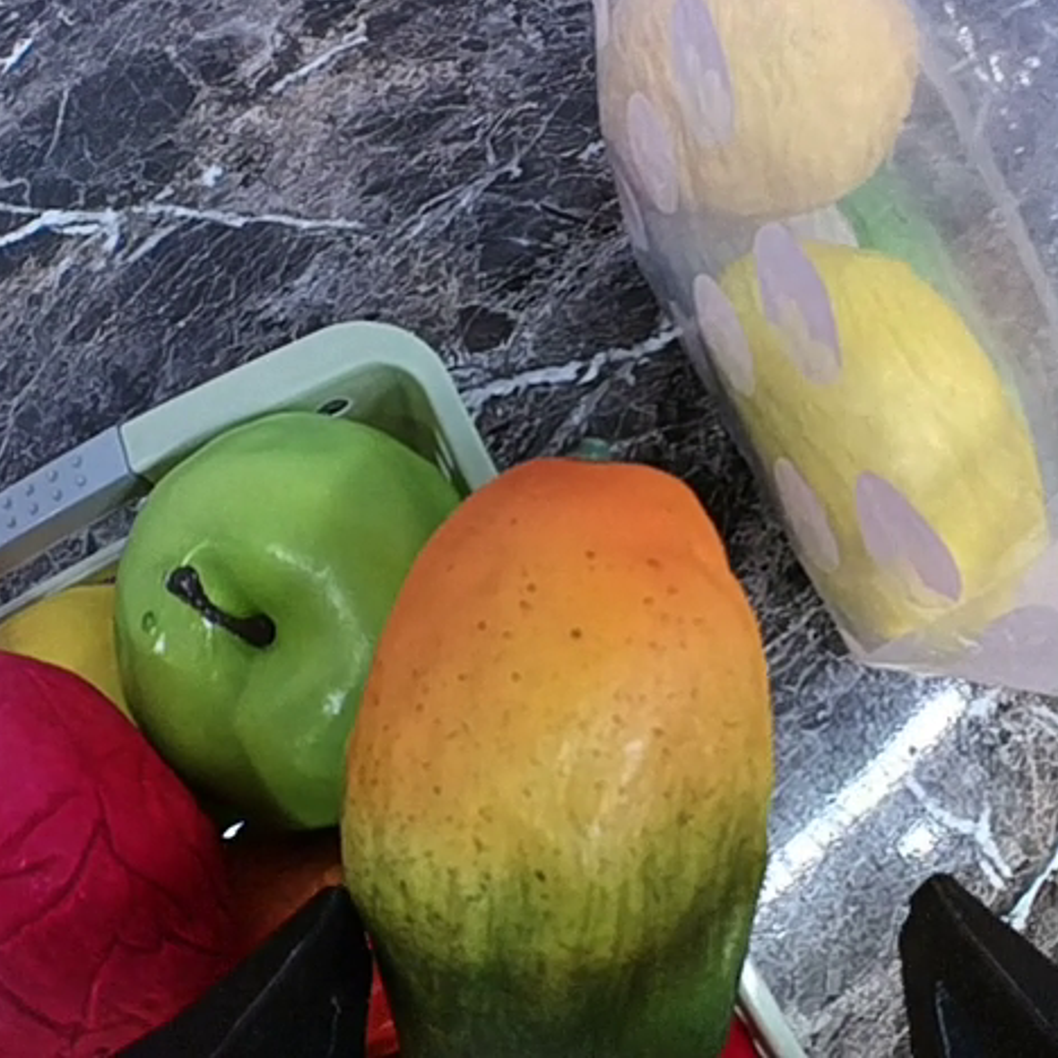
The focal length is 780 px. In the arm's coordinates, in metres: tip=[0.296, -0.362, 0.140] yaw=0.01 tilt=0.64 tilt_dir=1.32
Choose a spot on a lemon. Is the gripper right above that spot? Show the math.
Lemon: pixel (64, 629)
Where the gripper would land: (639, 929)
Gap right in the picture ≈ -0.104 m
Gap up in the picture ≈ 0.039 m
Picture right, in the arm's axes = (cos(yaw), sin(yaw)) = (cos(0.01), sin(0.01)) = (1.000, 0.010)
Picture up, in the arm's axes = (-sin(yaw), cos(yaw)) = (-0.010, 1.000)
Move = gap right * picture right + gap up * picture up = -0.104 * (1.000, 0.010) + 0.039 * (-0.010, 1.000) = (-0.104, 0.038) m
New position = tip + move = (0.296, -0.362) + (-0.104, 0.038) = (0.192, -0.324) m
Length of the move = sqrt((-0.104)^2 + 0.038^2) = 0.111 m
Lined up (within 0.02 m)? 0.111 >= 0.02, so no
